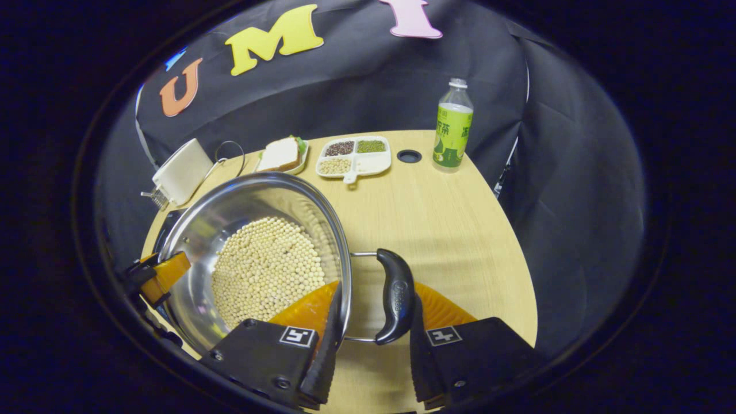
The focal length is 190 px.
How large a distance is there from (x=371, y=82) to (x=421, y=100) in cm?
18.2

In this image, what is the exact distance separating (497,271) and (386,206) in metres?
0.21

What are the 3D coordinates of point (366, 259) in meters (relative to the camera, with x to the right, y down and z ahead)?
(-0.004, 0.075, 0.249)

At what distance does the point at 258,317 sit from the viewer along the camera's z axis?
14.6cm

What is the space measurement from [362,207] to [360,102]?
446 millimetres

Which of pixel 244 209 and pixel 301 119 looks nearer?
pixel 244 209

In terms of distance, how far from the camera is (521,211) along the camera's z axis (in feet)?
1.99

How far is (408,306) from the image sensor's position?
0.318 feet

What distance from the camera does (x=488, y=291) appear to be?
7.20 inches

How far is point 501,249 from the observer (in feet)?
0.72

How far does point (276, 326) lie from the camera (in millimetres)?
63

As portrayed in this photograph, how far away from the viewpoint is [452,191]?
310 mm

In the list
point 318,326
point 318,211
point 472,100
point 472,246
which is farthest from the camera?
point 472,100

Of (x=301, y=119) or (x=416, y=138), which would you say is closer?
(x=416, y=138)

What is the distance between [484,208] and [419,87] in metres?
0.49

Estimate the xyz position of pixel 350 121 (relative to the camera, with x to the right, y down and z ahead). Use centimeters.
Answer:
(-6.6, -35.4, 57.4)

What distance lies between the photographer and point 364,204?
1.047 feet

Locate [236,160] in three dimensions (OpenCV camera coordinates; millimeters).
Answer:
(-467, -202, 506)

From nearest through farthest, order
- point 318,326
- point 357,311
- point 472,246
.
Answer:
point 318,326
point 357,311
point 472,246

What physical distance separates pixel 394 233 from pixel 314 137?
54.3 centimetres

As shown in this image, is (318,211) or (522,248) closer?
(318,211)

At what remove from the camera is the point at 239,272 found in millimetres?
179

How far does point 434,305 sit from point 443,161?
30.9 centimetres
